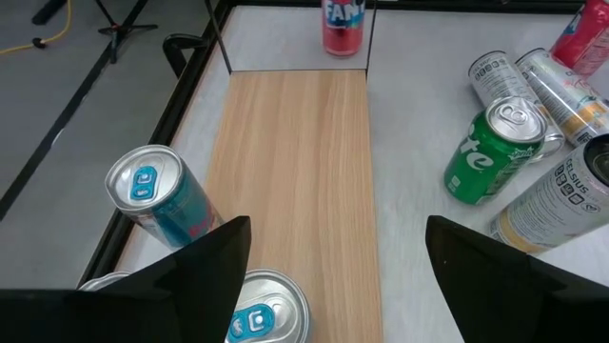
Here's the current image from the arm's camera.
Query: Please say whether the red soda can at pixel (345, 20) lies to the right of the robot's hand.
Result: yes
Query: Is the gripper's aim off the wooden board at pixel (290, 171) by no more than 29 millimetres?
Result: no
Query: How far forward is the red soda can at pixel (345, 20), measured from the fingertips along where the gripper points? Use millimetres. Number only.
Result: 421
Query: How far forward is the wooden board, measured from the fingertips along where the gripper points? Use millimetres. Number only.
Result: 246
